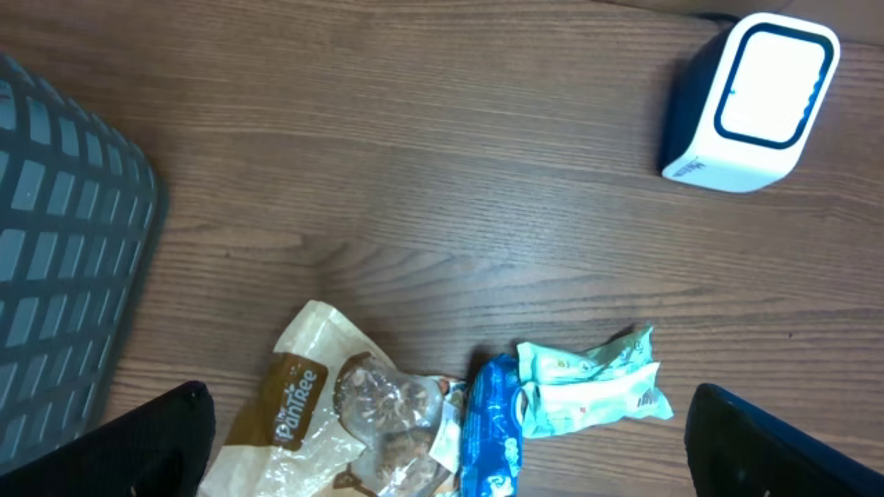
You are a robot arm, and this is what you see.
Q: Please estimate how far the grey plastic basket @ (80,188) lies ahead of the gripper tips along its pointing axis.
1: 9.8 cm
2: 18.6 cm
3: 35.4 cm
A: 2
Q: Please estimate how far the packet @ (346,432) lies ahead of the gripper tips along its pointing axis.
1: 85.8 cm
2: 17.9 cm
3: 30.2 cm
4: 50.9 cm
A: 2
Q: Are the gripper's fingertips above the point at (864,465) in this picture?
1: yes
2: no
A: 1
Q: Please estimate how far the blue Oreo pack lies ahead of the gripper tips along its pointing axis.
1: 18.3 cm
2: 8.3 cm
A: 1
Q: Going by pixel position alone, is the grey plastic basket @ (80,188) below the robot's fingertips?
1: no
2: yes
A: 1
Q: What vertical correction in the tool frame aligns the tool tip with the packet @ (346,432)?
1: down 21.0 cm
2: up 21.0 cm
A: 1
